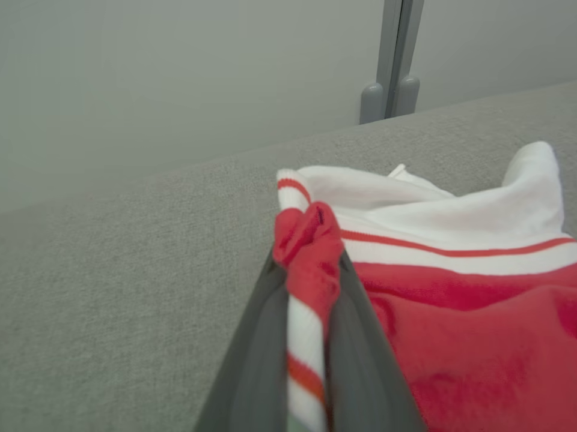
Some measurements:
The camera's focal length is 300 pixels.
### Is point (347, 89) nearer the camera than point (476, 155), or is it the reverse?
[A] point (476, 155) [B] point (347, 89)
[A] point (476, 155)

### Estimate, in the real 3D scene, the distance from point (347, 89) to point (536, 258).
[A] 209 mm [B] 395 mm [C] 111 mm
[B] 395 mm

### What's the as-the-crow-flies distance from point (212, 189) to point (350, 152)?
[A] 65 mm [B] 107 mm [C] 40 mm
[B] 107 mm

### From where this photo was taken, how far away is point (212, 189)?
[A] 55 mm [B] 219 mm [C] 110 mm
[B] 219 mm

